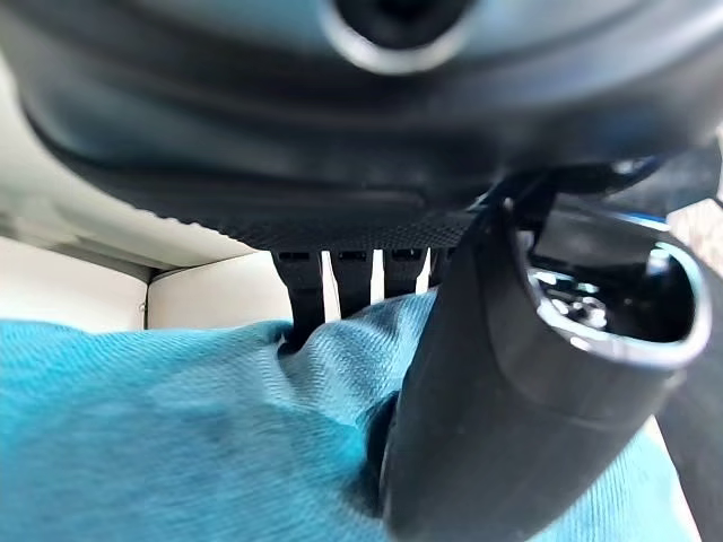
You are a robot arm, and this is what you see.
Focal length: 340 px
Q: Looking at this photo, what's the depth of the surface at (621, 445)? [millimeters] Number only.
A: 64
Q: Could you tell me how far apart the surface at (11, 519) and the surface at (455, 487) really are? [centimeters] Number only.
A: 11.8
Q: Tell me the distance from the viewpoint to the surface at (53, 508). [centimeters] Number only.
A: 9.2
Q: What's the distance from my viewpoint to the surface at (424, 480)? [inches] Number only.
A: 3.2
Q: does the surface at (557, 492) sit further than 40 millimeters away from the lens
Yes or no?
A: Yes
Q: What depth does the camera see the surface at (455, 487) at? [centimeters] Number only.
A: 7.6
